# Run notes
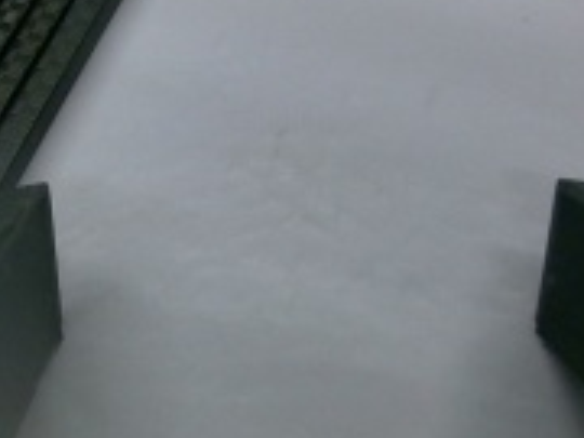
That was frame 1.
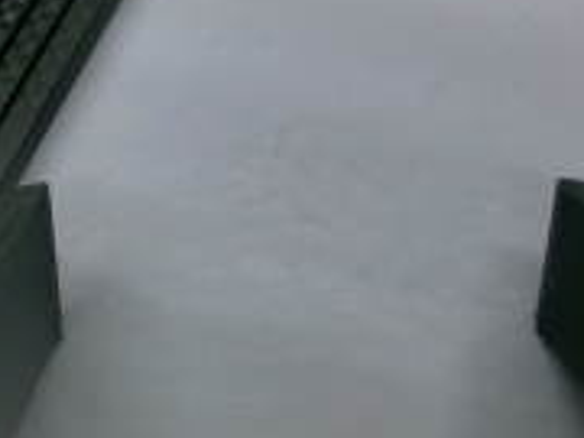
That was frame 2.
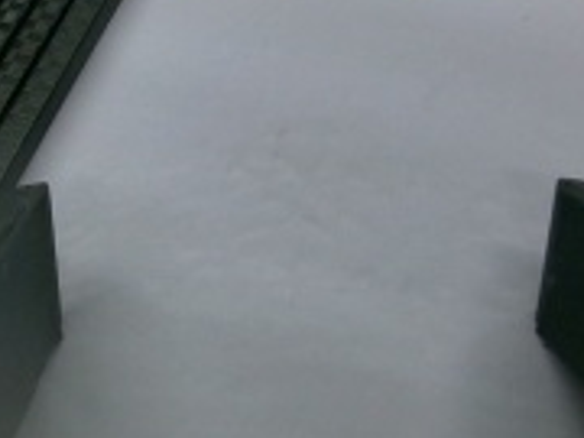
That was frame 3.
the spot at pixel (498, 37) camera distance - 0.132 m.
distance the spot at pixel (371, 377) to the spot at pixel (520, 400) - 0.021 m.
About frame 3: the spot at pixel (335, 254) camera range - 0.111 m.
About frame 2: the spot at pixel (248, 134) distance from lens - 0.119 m.
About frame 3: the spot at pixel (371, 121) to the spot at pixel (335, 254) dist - 0.026 m.
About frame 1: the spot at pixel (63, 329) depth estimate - 0.102 m.
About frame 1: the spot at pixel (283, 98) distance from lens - 0.123 m.
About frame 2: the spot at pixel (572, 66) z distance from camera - 0.130 m.
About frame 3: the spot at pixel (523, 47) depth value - 0.132 m.
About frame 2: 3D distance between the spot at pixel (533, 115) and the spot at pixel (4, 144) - 0.089 m.
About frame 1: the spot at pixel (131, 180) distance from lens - 0.114 m.
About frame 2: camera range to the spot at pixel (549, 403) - 0.104 m.
